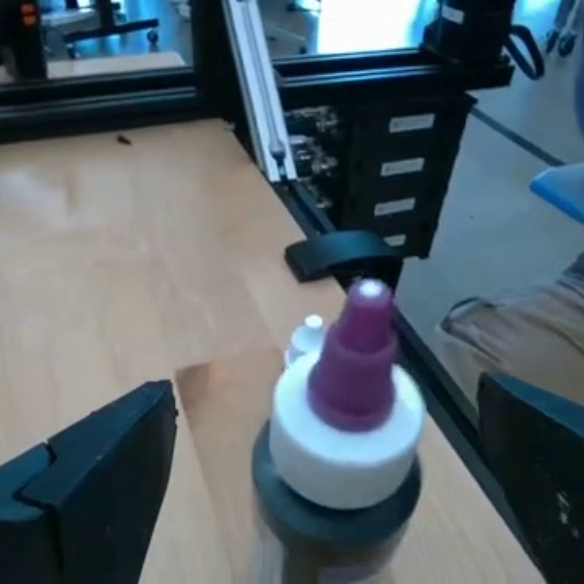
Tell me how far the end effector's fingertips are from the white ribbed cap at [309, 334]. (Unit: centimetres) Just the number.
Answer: 6.6
